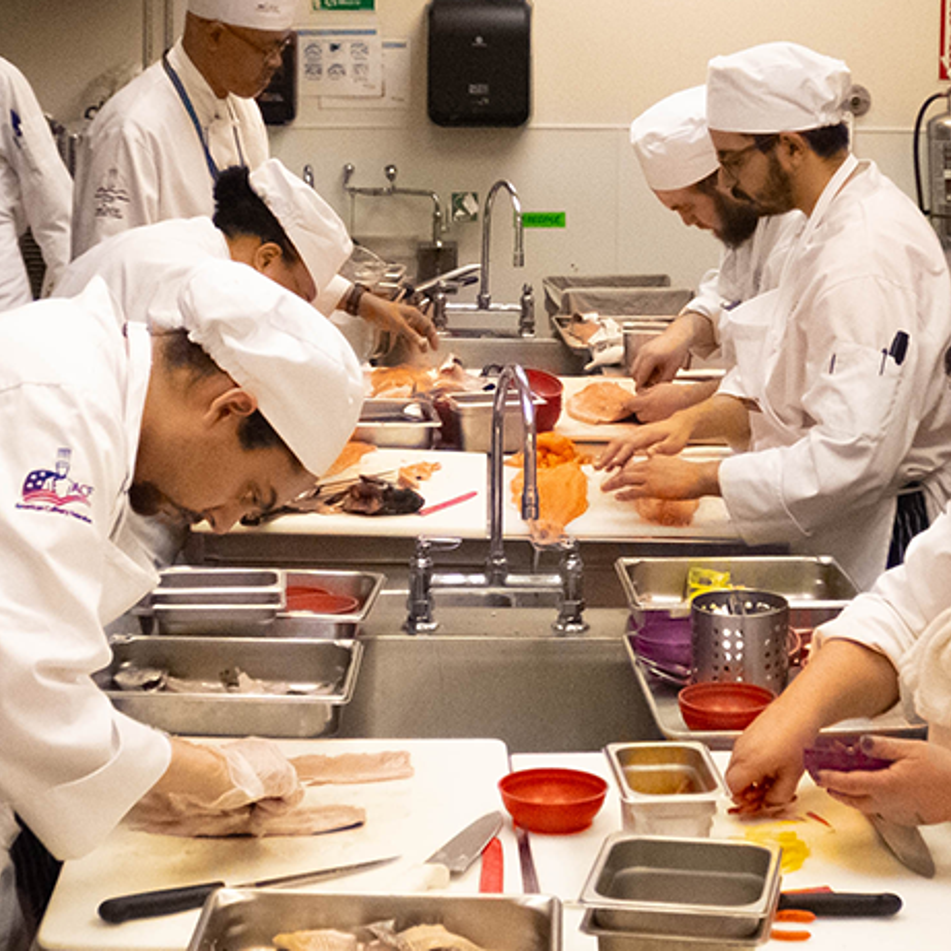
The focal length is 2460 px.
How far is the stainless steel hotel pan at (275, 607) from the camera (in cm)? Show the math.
Opposite edges: (146, 601), (369, 604)
True size ≈ 34.3 cm
Apparent size = sqrt((369 - 146)^2 + (604 - 601)^2) = 223 px
Depth = focal length * true size / apparent size = 2460 * 34.3 / 223 = 378.4 cm
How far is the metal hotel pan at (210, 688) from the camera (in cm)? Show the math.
Opposite edges: (100, 685), (352, 689)
True size ≈ 34.9 cm
Apparent size = sqrt((352 - 100)^2 + (689 - 685)^2) = 252 px
Depth = focal length * true size / apparent size = 2460 * 34.9 / 252 = 340.7 cm
